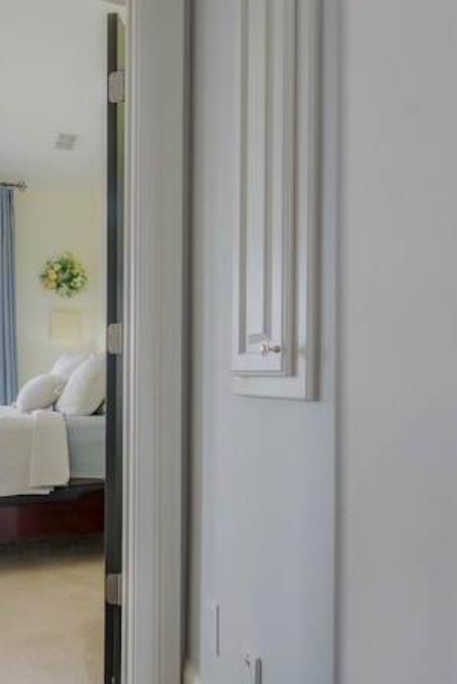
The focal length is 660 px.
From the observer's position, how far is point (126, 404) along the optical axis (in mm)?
1896

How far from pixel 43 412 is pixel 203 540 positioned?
1.96m

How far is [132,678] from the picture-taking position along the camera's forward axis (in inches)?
70.7

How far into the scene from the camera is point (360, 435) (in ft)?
3.72

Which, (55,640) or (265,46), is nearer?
(265,46)

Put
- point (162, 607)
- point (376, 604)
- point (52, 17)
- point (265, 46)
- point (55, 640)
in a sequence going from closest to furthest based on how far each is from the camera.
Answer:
1. point (376, 604)
2. point (265, 46)
3. point (162, 607)
4. point (55, 640)
5. point (52, 17)

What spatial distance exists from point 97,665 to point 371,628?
1.42 meters

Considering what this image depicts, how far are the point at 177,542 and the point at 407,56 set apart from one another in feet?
4.39

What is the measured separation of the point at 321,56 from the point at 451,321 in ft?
1.73

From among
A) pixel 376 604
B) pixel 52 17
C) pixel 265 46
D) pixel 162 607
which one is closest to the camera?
pixel 376 604

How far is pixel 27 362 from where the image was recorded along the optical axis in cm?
602

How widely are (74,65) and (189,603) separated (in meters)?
3.21

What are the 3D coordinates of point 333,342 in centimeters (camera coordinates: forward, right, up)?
(114, 18, -1)

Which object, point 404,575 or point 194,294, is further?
point 194,294

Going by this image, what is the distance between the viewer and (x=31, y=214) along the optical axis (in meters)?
6.11

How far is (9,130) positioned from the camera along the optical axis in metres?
5.02

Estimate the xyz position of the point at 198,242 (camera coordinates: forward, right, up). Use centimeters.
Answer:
(188, -9, 27)

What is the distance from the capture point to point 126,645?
182 cm

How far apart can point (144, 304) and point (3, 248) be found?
447 centimetres

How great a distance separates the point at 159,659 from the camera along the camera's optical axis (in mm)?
1817

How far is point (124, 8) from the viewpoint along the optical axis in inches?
77.0

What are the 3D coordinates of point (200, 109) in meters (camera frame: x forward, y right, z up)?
(1.89, -0.08, 0.63)
